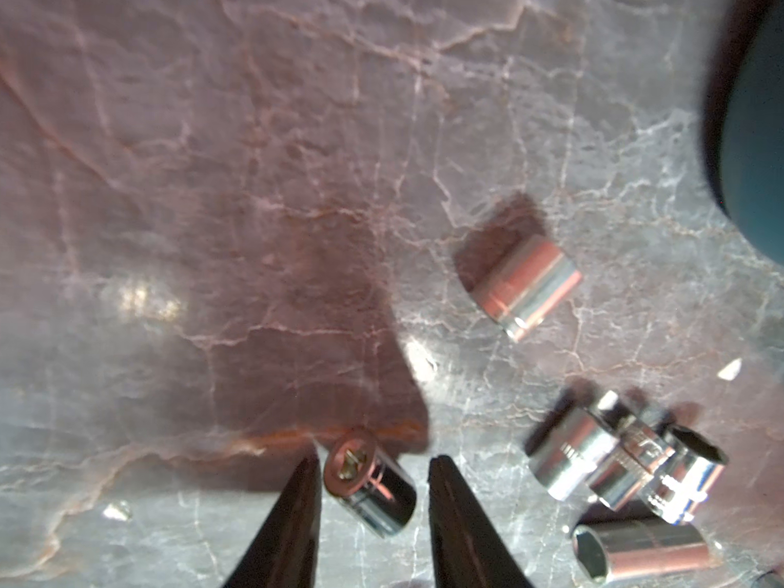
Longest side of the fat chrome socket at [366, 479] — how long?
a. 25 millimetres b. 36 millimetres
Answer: a
